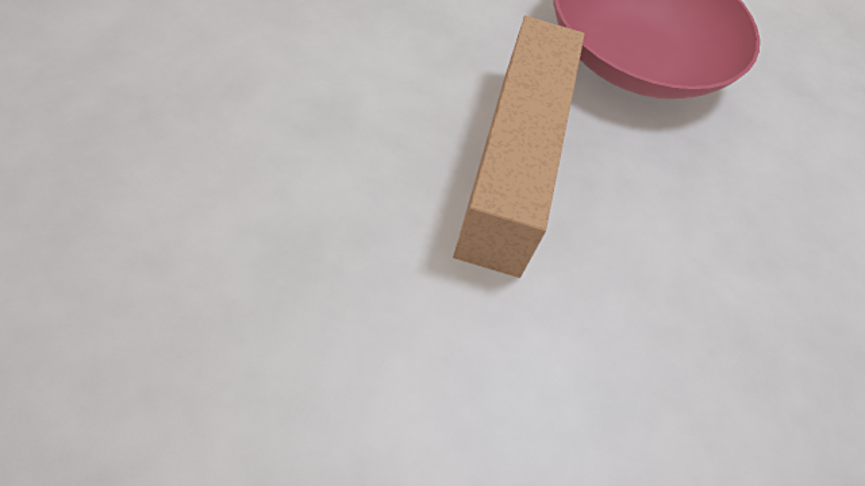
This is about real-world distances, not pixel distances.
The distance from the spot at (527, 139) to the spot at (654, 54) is 222 mm.
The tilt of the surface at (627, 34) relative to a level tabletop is 0 deg.
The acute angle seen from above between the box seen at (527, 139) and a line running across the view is 75 deg.
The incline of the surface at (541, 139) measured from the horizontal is 0 deg.
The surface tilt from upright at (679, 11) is 52 deg.
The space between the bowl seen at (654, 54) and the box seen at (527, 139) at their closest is 5 mm.
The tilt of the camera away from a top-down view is 33 deg.
